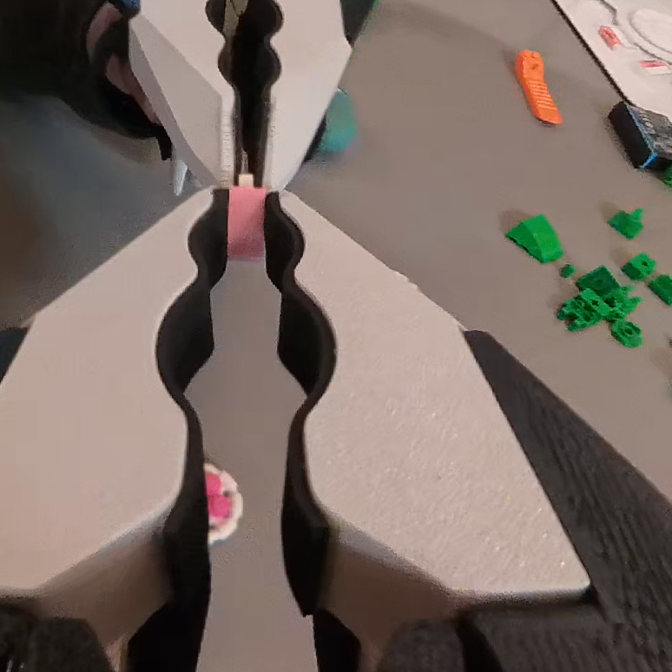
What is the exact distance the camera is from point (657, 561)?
7.4 centimetres

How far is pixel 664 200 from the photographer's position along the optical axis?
0.46m

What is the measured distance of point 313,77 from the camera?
0.566 feet

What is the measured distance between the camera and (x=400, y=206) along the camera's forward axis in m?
0.38

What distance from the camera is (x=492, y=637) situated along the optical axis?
2.60 inches

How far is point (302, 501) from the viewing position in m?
0.07

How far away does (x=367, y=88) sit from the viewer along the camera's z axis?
43.6 cm

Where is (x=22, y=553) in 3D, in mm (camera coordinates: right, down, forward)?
(-31, 20, 67)

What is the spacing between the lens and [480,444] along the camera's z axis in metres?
0.08

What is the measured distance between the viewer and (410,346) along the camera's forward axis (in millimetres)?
95
